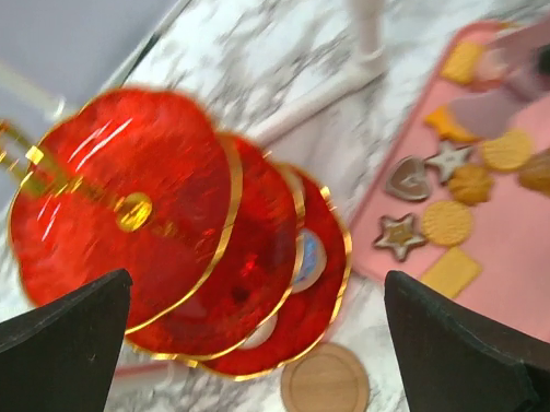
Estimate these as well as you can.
| the pink tray at 540,247 lateral side vs the fingertips | right |
| remaining stroke from the gripper tips to the pink tray at 540,247 (centimetres) | 16.2 |
